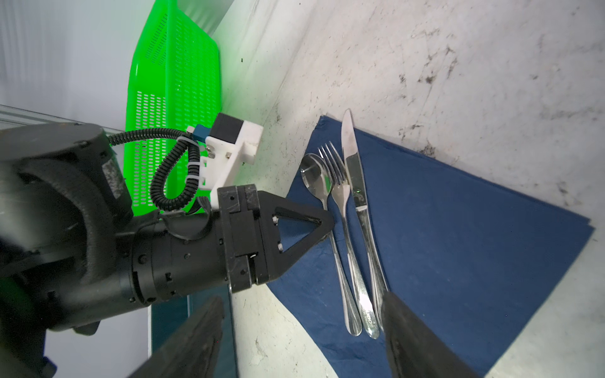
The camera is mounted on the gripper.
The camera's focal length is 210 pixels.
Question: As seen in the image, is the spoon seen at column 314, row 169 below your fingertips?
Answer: No.

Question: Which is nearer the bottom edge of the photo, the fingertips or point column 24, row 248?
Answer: The fingertips.

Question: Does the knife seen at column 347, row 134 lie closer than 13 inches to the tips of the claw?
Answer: Yes.

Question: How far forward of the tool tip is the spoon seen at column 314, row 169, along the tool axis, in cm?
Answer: 15 centimetres.

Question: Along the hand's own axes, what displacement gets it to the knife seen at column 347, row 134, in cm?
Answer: Right 5 centimetres, then up 3 centimetres, then forward 15 centimetres.

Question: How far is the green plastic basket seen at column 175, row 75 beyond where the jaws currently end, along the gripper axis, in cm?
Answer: 27 centimetres.

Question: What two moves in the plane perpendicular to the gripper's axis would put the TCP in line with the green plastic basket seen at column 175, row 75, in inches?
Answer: Left 7 inches, then up 3 inches.

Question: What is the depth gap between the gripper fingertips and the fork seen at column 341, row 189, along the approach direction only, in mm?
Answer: 123 millimetres.

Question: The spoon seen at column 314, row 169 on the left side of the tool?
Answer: No.

